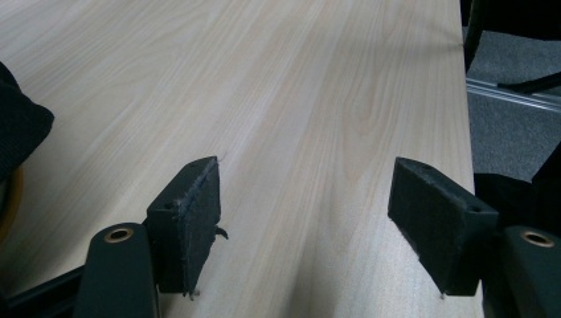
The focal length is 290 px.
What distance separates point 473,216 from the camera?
0.066 m

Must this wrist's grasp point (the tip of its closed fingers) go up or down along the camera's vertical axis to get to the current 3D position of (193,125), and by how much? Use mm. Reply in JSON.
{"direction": "up", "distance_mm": 30}

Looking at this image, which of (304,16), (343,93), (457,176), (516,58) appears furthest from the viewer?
(516,58)

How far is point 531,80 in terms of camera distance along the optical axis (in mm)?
1242

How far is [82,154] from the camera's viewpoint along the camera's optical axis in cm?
17.7

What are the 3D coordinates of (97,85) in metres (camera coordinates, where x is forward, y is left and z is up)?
(0.215, 0.138, 0.055)

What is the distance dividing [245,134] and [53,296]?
13.9cm

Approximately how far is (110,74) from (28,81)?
2.33 inches

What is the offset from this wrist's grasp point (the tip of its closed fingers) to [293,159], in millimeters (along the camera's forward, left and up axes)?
(64, 2, 7)

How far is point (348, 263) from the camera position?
14.1cm

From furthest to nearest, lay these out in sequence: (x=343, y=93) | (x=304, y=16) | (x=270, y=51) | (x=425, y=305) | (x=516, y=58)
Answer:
(x=516, y=58) > (x=304, y=16) > (x=270, y=51) > (x=343, y=93) > (x=425, y=305)

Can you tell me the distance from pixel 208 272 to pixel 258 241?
2.8 cm

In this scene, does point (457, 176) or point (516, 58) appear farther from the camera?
point (516, 58)

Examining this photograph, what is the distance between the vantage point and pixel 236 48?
24.5cm

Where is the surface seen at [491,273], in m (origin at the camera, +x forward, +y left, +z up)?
(0.067, -0.050, -0.027)

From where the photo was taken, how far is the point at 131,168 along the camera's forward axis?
0.563 ft

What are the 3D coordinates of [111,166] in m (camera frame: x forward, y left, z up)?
(0.173, 0.102, -0.004)

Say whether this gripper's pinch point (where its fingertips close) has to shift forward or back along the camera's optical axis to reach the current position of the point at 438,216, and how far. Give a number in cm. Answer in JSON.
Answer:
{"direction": "back", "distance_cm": 3.7}

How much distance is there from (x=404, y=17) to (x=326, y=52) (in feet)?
0.334

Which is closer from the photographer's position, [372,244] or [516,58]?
[372,244]

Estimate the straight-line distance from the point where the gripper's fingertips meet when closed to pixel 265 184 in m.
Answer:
0.057

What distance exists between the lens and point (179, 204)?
0.227 feet

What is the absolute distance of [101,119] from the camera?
194mm

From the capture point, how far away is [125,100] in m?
0.206

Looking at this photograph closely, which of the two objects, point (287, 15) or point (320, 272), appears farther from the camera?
point (287, 15)

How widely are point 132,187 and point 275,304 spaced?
10.2cm

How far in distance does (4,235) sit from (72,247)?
0.117ft
